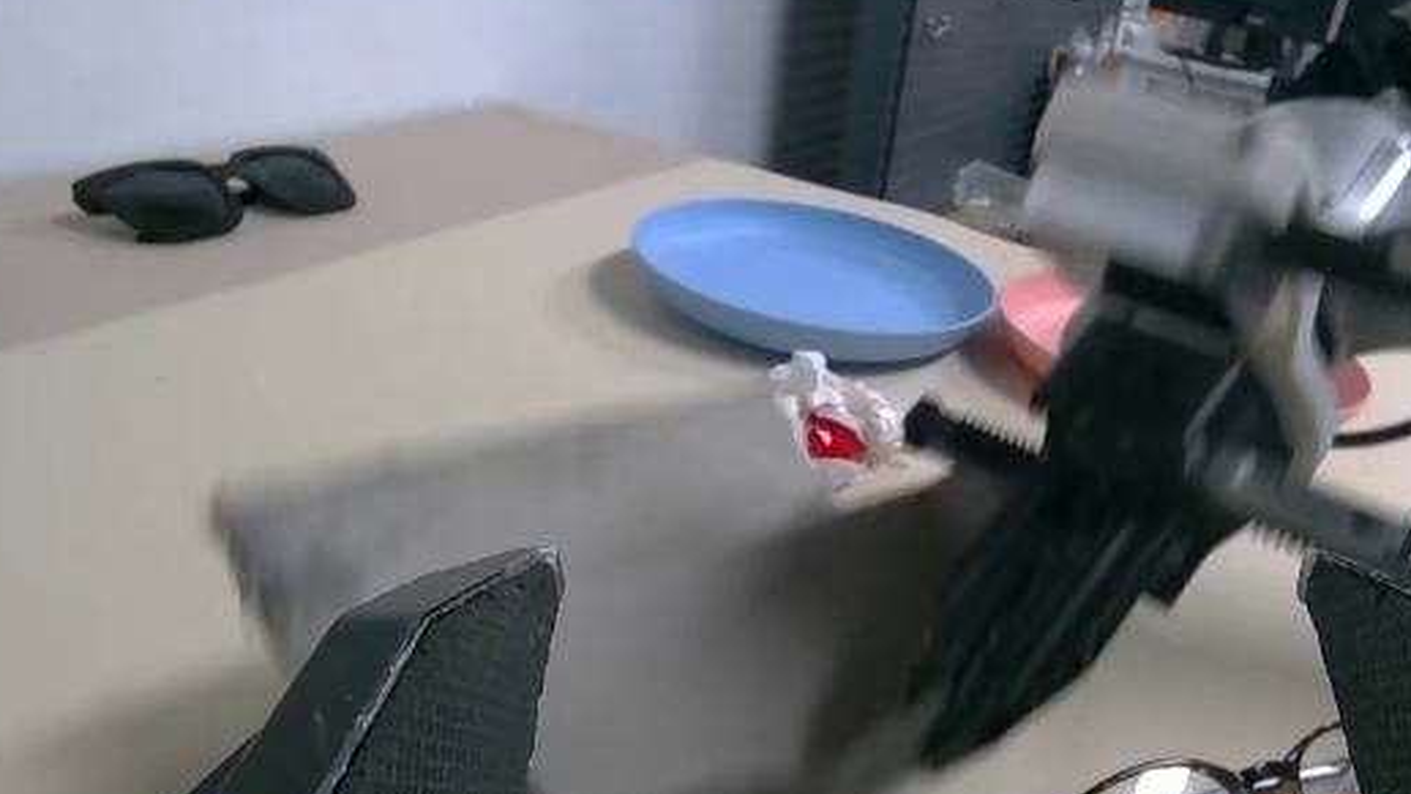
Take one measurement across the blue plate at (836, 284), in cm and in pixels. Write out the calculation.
Physical size ≈ 18.9 cm
Endpoints: (640, 255), (993, 308)
Size in the image = √((993 - 640)² + (308 - 255)²) = 357 px
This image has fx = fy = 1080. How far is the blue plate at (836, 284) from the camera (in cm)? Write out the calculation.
Depth = focal length · physical size / size in the image = 1080 · 18.9 / 357 = 57.2 cm
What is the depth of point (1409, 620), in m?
0.085
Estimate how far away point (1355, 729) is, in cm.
9.3
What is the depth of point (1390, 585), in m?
0.088
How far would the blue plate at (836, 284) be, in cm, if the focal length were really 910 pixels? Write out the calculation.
Depth = focal length · physical size / size in the image = 910 · 18.9 / 357 = 48.2 cm
